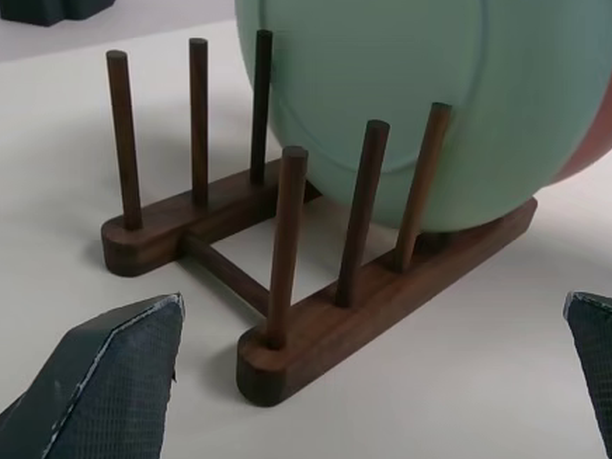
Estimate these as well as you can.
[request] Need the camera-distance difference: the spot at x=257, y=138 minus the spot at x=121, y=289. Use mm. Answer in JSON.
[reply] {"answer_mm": 47}
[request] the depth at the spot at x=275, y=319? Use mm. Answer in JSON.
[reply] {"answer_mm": 193}
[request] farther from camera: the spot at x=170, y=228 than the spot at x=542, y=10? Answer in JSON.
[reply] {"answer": true}
